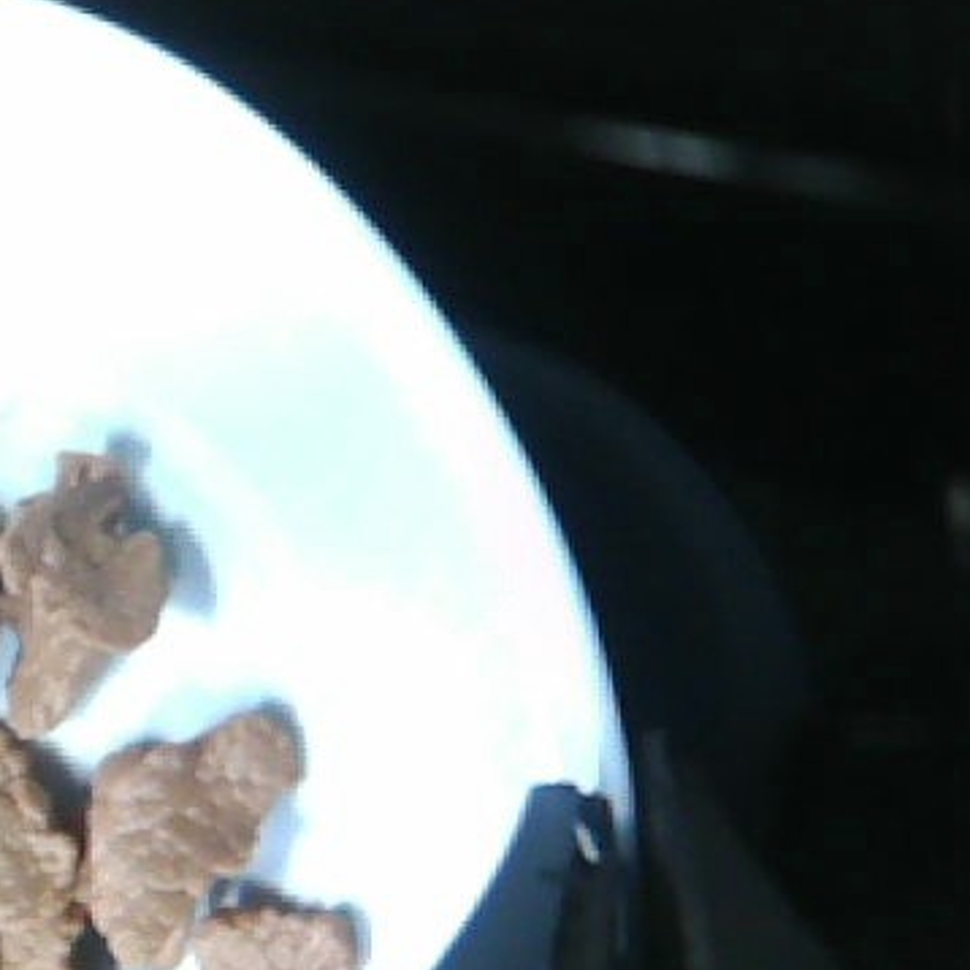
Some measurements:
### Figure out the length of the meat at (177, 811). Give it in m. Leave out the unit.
0.029

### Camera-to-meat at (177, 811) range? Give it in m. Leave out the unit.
0.144

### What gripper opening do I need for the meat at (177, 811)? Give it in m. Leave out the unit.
0.019

